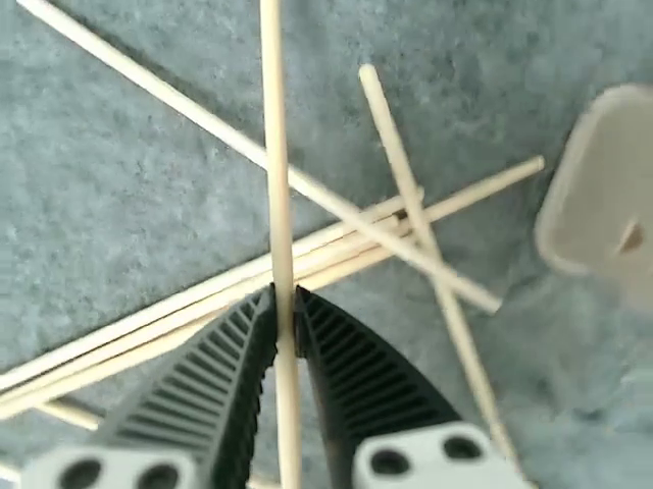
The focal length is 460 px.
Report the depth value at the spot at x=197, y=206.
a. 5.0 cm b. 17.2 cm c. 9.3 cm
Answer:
b. 17.2 cm
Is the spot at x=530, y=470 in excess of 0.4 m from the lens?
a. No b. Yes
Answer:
a. No
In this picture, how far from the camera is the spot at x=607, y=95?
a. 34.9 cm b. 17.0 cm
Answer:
b. 17.0 cm
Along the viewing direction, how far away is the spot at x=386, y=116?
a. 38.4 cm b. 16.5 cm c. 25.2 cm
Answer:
b. 16.5 cm
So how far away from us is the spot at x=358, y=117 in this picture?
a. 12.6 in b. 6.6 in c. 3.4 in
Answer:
b. 6.6 in
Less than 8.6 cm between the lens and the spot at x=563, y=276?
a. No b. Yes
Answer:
a. No
